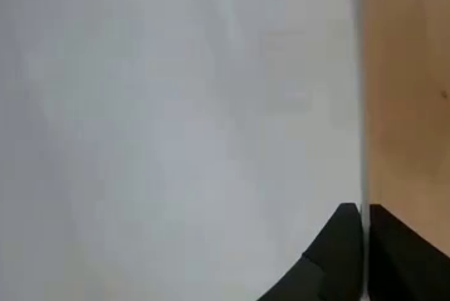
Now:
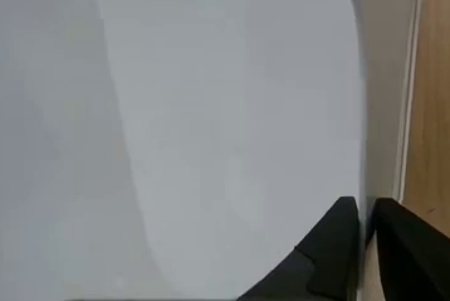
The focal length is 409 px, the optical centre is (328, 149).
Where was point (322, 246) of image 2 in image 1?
on the gripper
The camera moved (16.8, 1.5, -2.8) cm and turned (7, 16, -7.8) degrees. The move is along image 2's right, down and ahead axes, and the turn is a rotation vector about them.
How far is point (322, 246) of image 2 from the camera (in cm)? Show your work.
Same point in image 1: it moves with the camera, so can't triangulate
Estimated depth: about 7.5 cm
